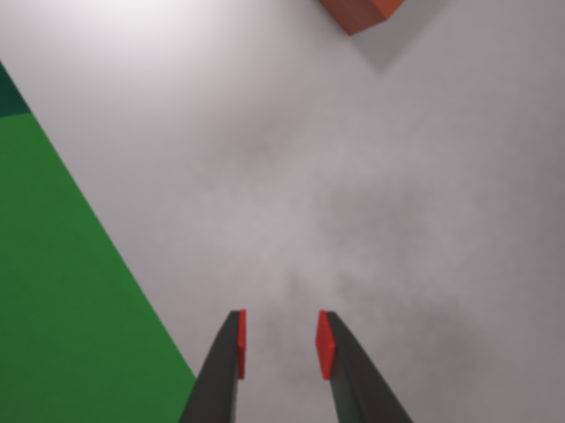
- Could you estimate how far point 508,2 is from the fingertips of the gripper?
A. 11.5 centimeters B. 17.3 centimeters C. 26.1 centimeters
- B.
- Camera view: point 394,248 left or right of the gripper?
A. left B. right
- B.
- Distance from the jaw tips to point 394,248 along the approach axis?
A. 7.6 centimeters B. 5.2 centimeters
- A.
